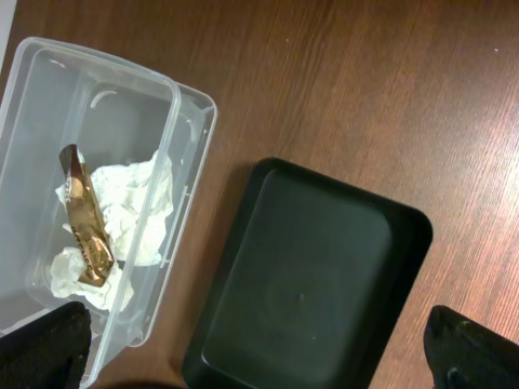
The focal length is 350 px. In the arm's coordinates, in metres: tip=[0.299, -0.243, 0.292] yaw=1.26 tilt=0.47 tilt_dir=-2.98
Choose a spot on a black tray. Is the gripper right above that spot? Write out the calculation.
Black tray: pixel (327, 246)
Spot straight below the gripper: (319, 223)
Gap right in the image ≈ 0.009 m
Gap up in the image ≈ -0.025 m
Image right, in the arm's axes = (cos(yaw), sin(yaw)) = (cos(1.26), sin(1.26)) = (0.306, 0.952)
Image up, in the arm's axes = (-sin(yaw), cos(yaw)) = (-0.952, 0.306)
Move = gap right × image right + gap up × image up = 0.009 × (0.306, 0.952) + (-0.025) × (-0.952, 0.306) = (0.027, 0.001) m
Target = tip + move = (0.299, -0.243) + (0.027, 0.001) = (0.326, -0.242) m
Distance to move = √(0.027² + 0.001²) = 0.027 m
Lined up (within 0.02 m)? 0.027 ≥ 0.02, so no
